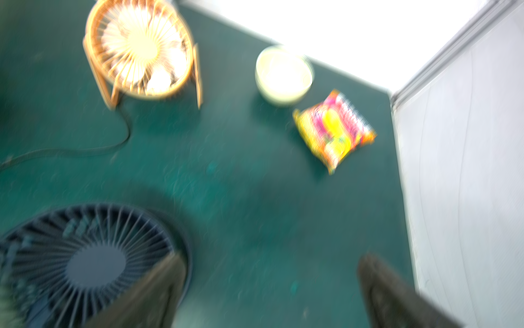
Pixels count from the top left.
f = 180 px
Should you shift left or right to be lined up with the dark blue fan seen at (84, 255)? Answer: left
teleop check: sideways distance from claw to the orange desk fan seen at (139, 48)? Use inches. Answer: left by 7.6 inches
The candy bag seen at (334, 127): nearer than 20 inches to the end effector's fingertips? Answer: yes
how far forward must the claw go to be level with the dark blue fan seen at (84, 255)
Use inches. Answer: 1.6 inches
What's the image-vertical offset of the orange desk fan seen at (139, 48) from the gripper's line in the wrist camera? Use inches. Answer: up by 4.1 inches
